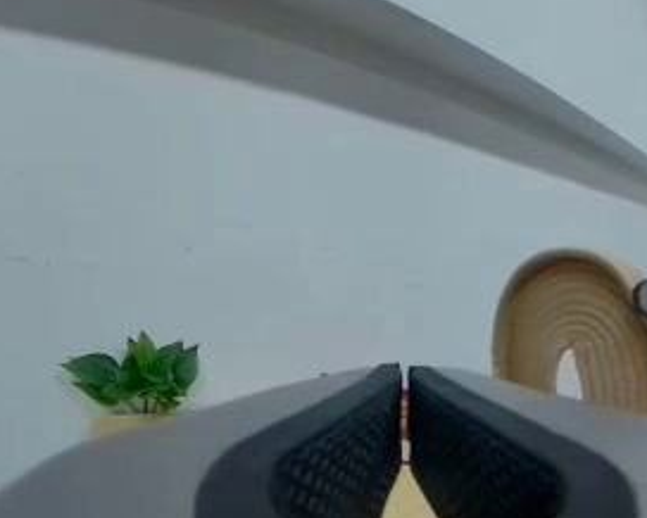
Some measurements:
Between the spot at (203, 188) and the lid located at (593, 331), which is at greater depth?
The spot at (203, 188).
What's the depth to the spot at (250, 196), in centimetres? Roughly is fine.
Approximately 64 centimetres.
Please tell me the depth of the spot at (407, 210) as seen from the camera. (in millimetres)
Approximately 779 millimetres.
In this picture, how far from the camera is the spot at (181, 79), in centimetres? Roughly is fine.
Approximately 56 centimetres.
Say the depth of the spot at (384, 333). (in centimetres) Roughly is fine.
Approximately 81 centimetres.
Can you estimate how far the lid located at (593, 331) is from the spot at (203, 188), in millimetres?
Approximately 588 millimetres.
